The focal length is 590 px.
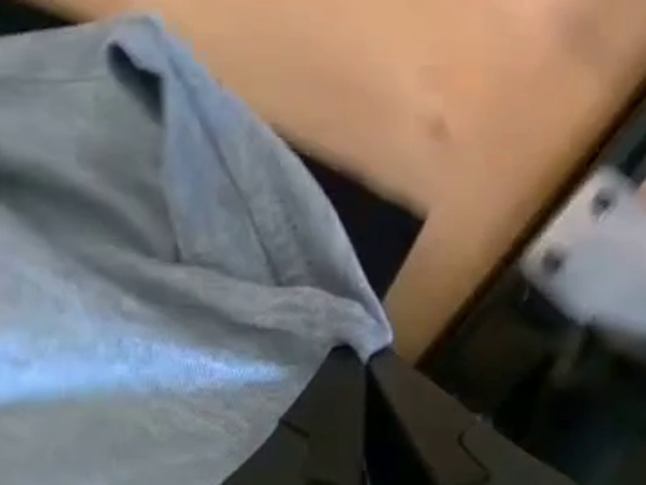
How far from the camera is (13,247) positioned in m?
0.197

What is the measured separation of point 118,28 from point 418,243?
14.3cm

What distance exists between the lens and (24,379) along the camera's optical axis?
19.7 centimetres

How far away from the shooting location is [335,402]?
7.5 cm

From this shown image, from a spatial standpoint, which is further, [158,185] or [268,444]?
[158,185]

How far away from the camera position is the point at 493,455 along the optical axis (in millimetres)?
62

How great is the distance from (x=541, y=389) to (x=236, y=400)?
100 millimetres

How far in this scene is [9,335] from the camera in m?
0.194

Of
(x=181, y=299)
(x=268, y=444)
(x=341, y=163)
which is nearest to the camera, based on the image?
(x=268, y=444)

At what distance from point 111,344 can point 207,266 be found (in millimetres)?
42

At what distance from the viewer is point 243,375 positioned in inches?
7.43

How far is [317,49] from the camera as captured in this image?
0.794ft

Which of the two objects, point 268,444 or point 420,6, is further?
point 420,6

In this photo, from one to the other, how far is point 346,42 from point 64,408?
0.177m

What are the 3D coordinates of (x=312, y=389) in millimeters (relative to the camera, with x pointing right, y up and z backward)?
(-2, -20, -80)

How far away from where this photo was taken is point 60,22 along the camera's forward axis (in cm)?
22.8

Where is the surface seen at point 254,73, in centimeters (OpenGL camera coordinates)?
(-2.8, 6.8, -24.2)

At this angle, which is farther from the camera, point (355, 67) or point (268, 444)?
point (355, 67)

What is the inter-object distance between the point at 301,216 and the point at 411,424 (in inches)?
4.11

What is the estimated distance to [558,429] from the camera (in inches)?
5.67

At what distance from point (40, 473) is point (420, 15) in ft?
0.743

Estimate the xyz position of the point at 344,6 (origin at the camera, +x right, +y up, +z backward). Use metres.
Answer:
(0.009, 0.094, -0.241)

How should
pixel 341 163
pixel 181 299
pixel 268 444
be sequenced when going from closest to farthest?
pixel 268 444
pixel 181 299
pixel 341 163
